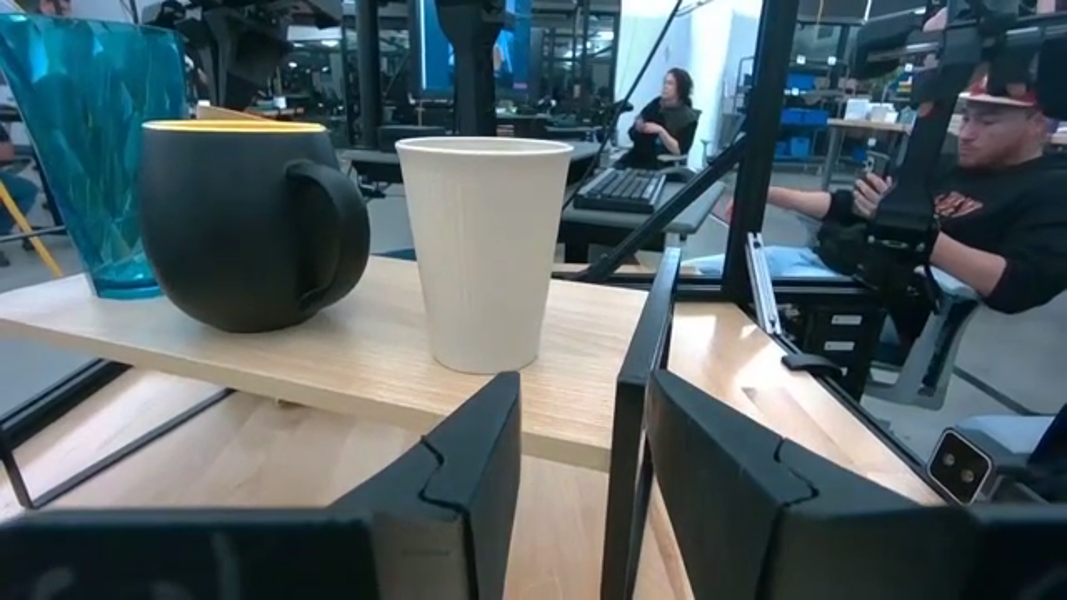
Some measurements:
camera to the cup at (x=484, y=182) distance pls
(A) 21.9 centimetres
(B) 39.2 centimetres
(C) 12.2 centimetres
A

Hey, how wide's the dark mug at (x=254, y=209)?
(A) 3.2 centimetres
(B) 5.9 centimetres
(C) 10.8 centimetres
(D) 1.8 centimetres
C

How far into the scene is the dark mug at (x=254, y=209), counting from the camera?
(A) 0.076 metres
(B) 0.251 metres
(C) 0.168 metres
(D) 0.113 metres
B

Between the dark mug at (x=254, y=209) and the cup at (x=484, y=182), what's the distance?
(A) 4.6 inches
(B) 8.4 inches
A

